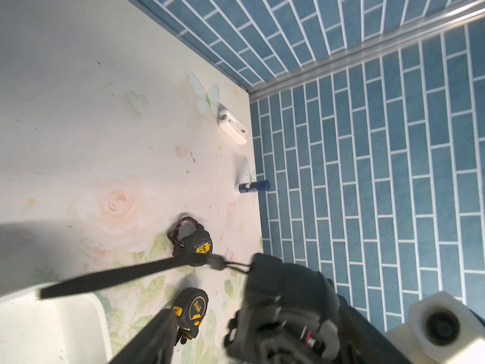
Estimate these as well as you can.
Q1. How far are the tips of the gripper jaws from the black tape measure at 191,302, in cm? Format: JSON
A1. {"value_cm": 30.9}

